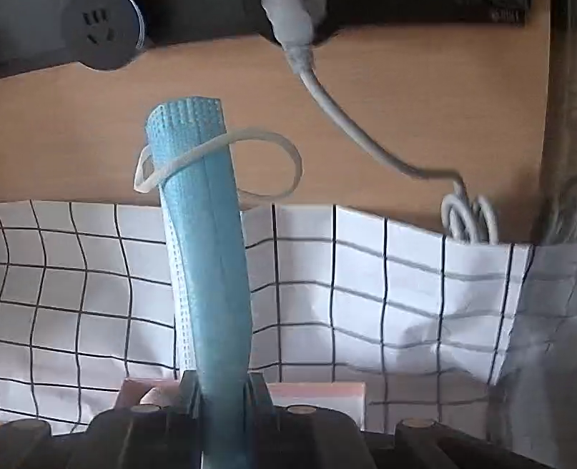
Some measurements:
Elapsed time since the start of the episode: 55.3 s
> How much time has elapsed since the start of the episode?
55.3 seconds
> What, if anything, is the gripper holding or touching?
It is holding a folded blue face mask with a white ear loop.
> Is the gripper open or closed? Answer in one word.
Closed
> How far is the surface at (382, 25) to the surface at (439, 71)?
4.6 centimetres
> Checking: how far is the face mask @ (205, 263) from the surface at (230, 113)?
26.5 centimetres
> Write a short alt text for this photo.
A robot gripper's view of a desk area with a checked cloth, a wooden panel and a plugged-in cable.
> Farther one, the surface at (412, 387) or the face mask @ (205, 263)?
the surface at (412, 387)
